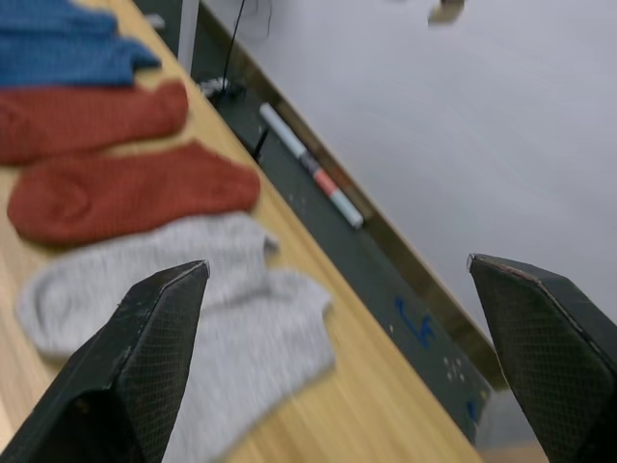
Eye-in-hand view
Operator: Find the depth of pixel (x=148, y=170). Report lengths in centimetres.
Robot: 31.9
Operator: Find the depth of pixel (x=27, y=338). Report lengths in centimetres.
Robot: 21.8
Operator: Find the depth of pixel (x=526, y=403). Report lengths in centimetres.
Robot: 7.9
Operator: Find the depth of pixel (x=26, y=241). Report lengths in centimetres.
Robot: 25.1
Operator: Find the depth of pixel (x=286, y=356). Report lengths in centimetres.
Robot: 25.6
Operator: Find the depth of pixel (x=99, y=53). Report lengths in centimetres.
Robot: 37.9
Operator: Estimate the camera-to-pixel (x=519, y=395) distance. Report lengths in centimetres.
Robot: 8.2
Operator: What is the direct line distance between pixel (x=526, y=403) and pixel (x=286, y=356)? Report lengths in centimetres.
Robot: 19.5
